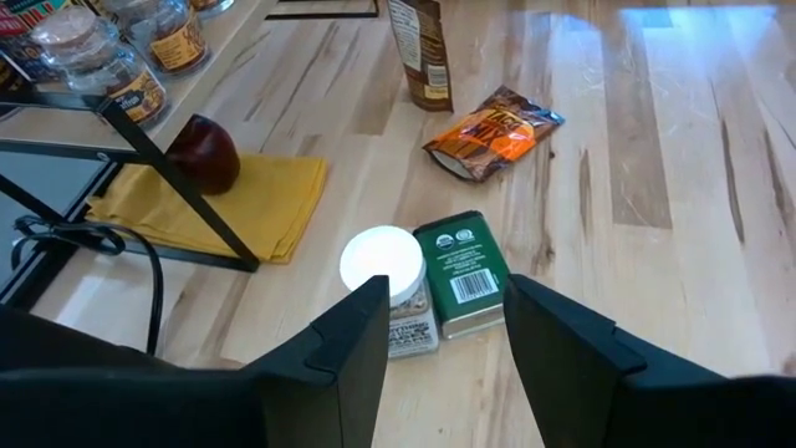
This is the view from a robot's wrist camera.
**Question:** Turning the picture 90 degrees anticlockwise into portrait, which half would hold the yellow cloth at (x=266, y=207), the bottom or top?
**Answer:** Bottom

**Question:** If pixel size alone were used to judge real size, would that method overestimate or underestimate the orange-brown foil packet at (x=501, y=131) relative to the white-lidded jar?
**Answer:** Underestimate

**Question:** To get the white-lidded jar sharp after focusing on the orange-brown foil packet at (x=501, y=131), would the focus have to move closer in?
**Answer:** Yes

